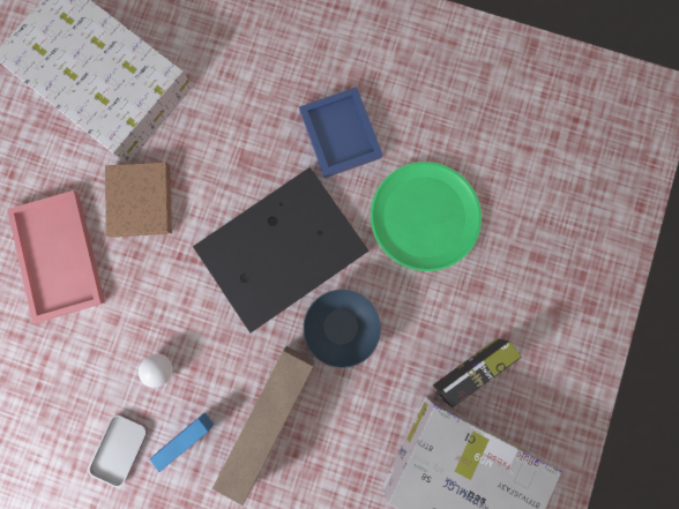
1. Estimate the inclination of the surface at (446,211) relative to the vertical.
90 degrees
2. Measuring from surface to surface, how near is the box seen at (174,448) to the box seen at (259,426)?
3.4 cm
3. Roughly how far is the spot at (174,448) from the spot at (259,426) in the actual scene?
10.8 cm
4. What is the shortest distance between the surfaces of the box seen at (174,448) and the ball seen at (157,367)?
5.8 cm
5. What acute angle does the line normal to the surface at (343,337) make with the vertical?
2 degrees
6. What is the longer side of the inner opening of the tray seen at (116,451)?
7.5 cm
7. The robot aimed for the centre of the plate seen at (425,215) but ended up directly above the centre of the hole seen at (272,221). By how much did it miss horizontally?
19.5 cm
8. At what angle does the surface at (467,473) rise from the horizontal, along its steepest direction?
0 degrees
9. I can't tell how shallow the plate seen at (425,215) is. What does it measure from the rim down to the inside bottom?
0.8 cm
